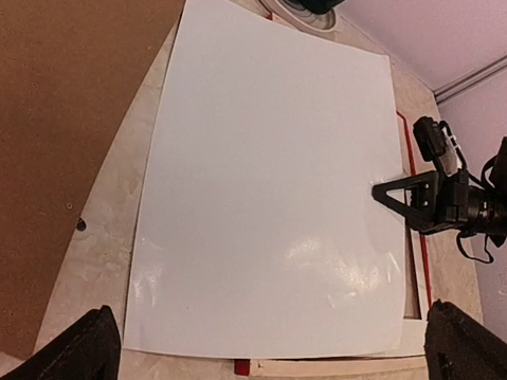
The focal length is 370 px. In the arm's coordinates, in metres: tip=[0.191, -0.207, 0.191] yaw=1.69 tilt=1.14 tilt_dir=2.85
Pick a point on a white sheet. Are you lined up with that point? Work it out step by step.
White sheet: pixel (268, 256)
Going straight down, the gripper lands at: (92, 329)
Offset right in the image ≈ 0.156 m
Offset up in the image ≈ 0.080 m
Image right, in the arm's axes = (cos(yaw), sin(yaw)) = (cos(1.69), sin(1.69)) = (-0.119, 0.993)
Image up, in the arm's axes = (-sin(yaw), cos(yaw)) = (-0.993, -0.119)
Move = offset right × image right + offset up × image up = 0.156 × (-0.119, 0.993) + 0.080 × (-0.993, -0.119) = (-0.098, 0.145) m
Target = tip + move = (0.191, -0.207) + (-0.098, 0.145) = (0.093, -0.062) m
Length of the move = √((-0.098)² + 0.145²) = 0.175 m
Lined up (within 0.02 m)? 0.175 ≥ 0.02, so no
